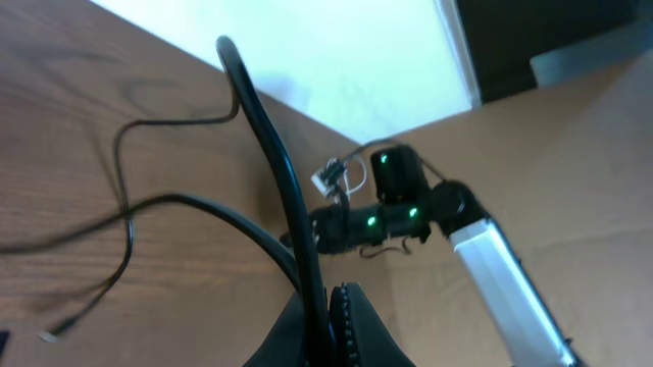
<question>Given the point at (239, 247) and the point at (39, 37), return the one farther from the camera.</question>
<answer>the point at (239, 247)</answer>
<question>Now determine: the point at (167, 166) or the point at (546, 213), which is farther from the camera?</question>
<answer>the point at (546, 213)</answer>
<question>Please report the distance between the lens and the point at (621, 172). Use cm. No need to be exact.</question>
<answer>78 centimeters</answer>
